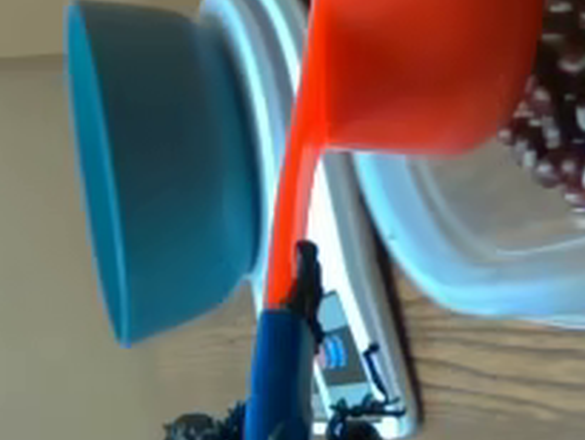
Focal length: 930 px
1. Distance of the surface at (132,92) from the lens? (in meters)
Depth: 0.372 meters.
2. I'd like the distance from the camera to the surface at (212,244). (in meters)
Estimated at 0.397 meters.
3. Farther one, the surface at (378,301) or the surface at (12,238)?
Looks like the surface at (12,238).
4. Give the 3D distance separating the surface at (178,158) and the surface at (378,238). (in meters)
approx 0.088 meters
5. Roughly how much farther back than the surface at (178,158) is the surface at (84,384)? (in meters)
Estimated 0.817 meters.
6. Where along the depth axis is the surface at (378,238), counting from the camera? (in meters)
It's about 0.387 meters away.
